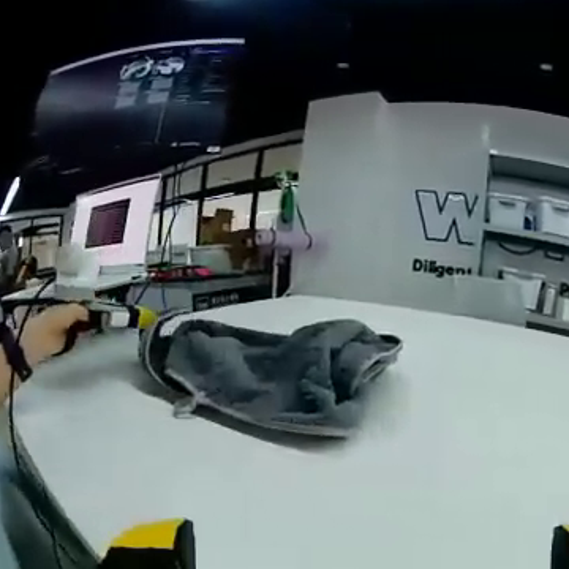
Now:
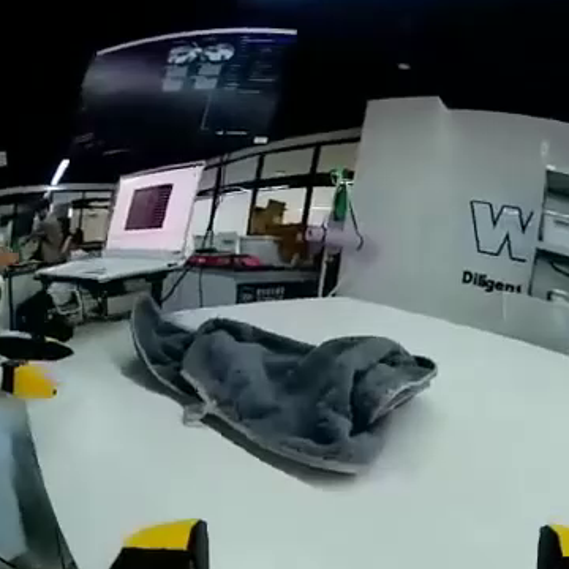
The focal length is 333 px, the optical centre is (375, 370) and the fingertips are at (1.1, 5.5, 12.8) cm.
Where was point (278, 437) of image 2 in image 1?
[268, 414]
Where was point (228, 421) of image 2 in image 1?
[218, 407]
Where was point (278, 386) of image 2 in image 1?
[259, 374]
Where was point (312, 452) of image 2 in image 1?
[302, 422]
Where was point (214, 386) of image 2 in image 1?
[199, 380]
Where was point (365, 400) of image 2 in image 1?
[344, 374]
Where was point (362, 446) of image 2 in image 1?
[348, 412]
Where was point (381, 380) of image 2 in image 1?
[355, 355]
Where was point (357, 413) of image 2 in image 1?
[338, 385]
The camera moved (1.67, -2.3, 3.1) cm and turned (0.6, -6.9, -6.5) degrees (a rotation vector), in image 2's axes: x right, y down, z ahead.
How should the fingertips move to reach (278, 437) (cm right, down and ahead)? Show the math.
Match in image 1: (268, 414)
Lens distortion: small
Without the rotation = (268, 414) rotated by (-0.6, 6.9, 6.5) degrees = (306, 406)
Disparity in y = 406 - 437 = -31 px
Pixels from centre = 406 - 370 = 36 px
Depth = (focal length · move down - pixels from centre · move ahead) / disparity = (333 · (-2.3) - 36 · 3.1) / (-31) = (-765.9 - 111.6) / (-31) = -877.5 / (-31) = 28.3 cm
Right of the camera ≈ -8.5 cm
Down from the camera ≈ 5.9 cm
Offset = (right, down, depth) - fingertips = (-8.5, 5.9, 28.3) - (1.1, 5.5, 12.8) = (-9.6, 0.4, 15.5) cm
If I closed now, would that point be between the fingertips? no
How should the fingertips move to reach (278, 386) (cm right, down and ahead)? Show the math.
Match in image 1: (259, 374)
Lens distortion: too large to triangulate
Depth by eye ≈ 34.7 cm
Right of the camera ≈ -10.3 cm
Down from the camera ≈ 1.8 cm
Offset = (right, down, depth) - fingertips = (-10.3, 1.8, 34.7) - (1.1, 5.5, 12.8) = (-11.4, -3.7, 21.9) cm
If I closed now, would that point be between the fingertips? no
